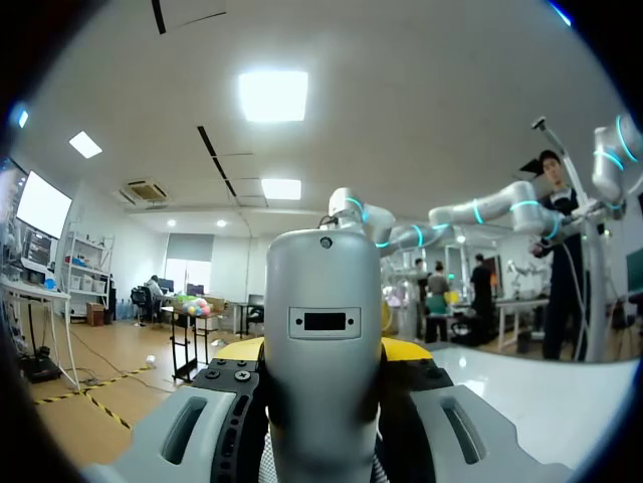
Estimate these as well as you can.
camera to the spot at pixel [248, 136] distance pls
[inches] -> 81.3
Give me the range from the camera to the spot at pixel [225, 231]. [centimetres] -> 479.7
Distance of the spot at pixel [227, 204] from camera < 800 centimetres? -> Yes.
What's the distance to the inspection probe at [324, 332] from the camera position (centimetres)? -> 7.2
